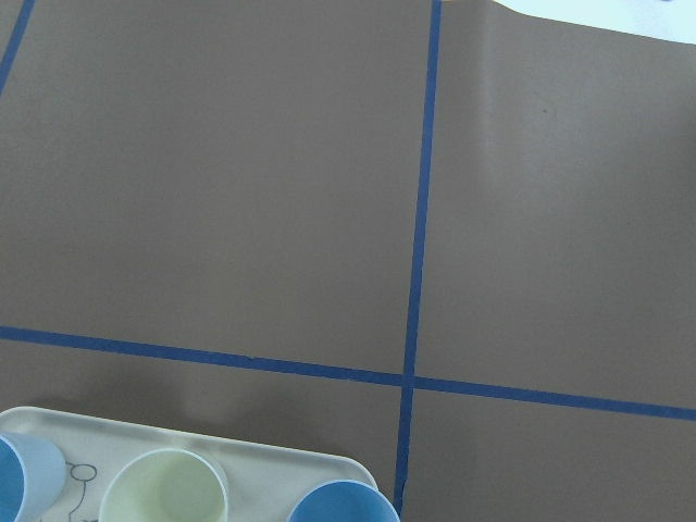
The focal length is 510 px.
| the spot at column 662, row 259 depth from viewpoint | 19.0 inches. |
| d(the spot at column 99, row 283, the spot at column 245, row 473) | 7.7 inches. |
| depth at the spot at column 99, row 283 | 16.6 inches. |
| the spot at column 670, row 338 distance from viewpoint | 18.2 inches. |
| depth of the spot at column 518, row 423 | 16.8 inches. |
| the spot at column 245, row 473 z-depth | 15.4 inches. |
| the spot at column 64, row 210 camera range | 17.1 inches. |
